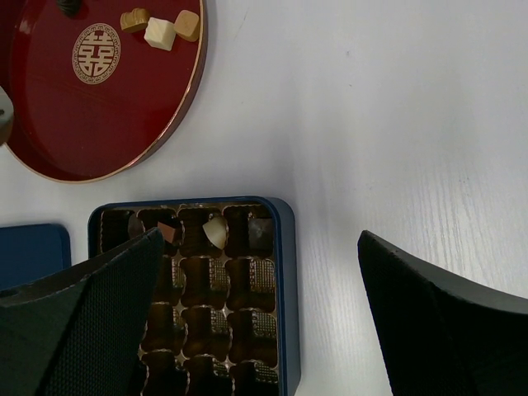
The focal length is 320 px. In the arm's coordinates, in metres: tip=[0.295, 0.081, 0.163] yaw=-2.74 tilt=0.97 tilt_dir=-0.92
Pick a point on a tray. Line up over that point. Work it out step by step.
Tray: pixel (220, 337)
Spot straight below the gripper: (316, 226)
Gap right in the image ≈ -0.087 m
Gap up in the image ≈ -0.106 m
Image right, in the arm's axes = (cos(yaw), sin(yaw)) = (cos(-2.74), sin(-2.74)) = (-0.920, -0.391)
Image up, in the arm's axes = (-sin(yaw), cos(yaw)) = (0.391, -0.920)
Move = gap right × image right + gap up × image up = -0.087 × (-0.920, -0.391) + (-0.106) × (0.391, -0.920) = (0.039, 0.132) m
Target = tip + move = (0.295, 0.081) + (0.039, 0.132) = (0.334, 0.213) m
Distance to move = √(0.039² + 0.132²) = 0.138 m
Lined up before moving (within 0.02 m)? 0.138 ≥ 0.02, so no
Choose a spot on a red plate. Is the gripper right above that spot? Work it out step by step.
Red plate: pixel (100, 96)
Spot straight below the gripper: (316, 226)
Gap right in the image ≈ -0.244 m
Gap up in the image ≈ 0.142 m
Image right, in the arm's axes = (cos(yaw), sin(yaw)) = (cos(-2.74), sin(-2.74)) = (-0.920, -0.391)
Image up, in the arm's axes = (-sin(yaw), cos(yaw)) = (0.391, -0.920)
Move = gap right × image right + gap up × image up = -0.244 × (-0.920, -0.391) + 0.142 × (0.391, -0.920) = (0.280, -0.035) m
Target = tip + move = (0.295, 0.081) + (0.280, -0.035) = (0.575, 0.046) m
Distance to move = √(0.280² + (-0.035)²) = 0.282 m
Lined up (within 0.02 m)? 0.282 ≥ 0.02, so no
